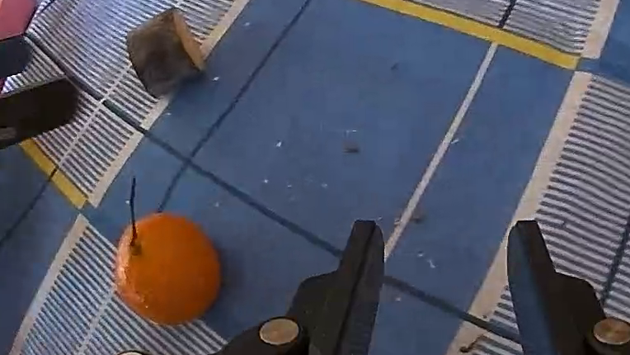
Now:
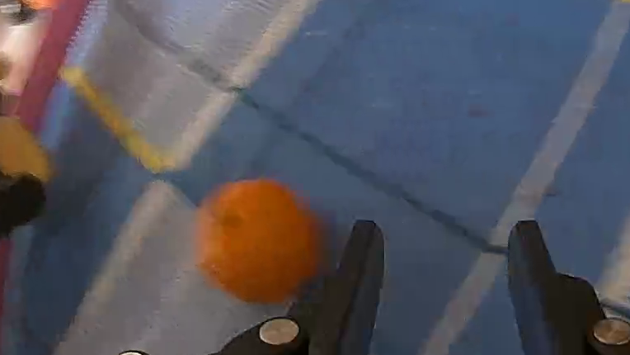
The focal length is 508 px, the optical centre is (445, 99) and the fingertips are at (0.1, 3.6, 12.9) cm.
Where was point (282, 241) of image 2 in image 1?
[194, 271]
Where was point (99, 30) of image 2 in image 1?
[25, 71]
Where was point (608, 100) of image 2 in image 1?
[478, 136]
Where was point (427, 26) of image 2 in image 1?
[317, 71]
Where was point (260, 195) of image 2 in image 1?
[172, 228]
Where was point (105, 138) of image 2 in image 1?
[31, 174]
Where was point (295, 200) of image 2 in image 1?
[202, 233]
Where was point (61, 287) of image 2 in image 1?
out of view
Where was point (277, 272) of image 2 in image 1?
[190, 299]
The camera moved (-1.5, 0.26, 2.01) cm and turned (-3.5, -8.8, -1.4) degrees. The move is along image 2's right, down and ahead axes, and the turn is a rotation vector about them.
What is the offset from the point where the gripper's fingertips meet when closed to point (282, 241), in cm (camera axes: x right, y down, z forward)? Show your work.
Match in image 1: (194, 271)
Lens distortion: too large to triangulate
Estimated depth ≈ 14.5 cm
Right of the camera ≈ -5.0 cm
Down from the camera ≈ 4.3 cm
Offset = (right, down, depth) - fingertips = (-5.0, 4.3, 14.5) - (0.1, 3.6, 12.9) = (-5.1, 0.7, 1.6) cm
Between the fingers? no
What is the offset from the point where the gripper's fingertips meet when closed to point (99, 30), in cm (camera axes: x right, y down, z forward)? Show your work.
Match in image 1: (25, 71)
Lens distortion: too large to triangulate
Estimated depth ≈ 23.2 cm
Right of the camera ≈ -19.1 cm
Down from the camera ≈ -3.8 cm
Offset = (right, down, depth) - fingertips = (-19.1, -3.8, 23.2) - (0.1, 3.6, 12.9) = (-19.2, -7.4, 10.3) cm
Between the fingers? no
